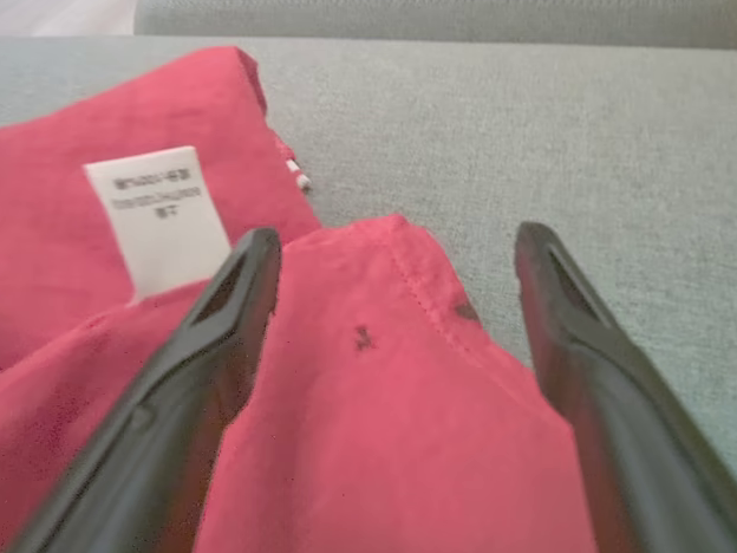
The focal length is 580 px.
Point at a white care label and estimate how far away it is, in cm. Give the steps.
Pixel: (149, 187)
Edge pixels: (115, 233), (211, 198)
Apparent span = √((211 − 115)² + (233 − 198)²) = 102 px
True span ≈ 2.2 cm
Depth = focal length × true span / apparent span = 580 × 2.2 / 102 = 12.5 cm
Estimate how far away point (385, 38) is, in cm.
48.0
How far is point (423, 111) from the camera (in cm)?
26.9
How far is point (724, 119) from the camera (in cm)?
24.4
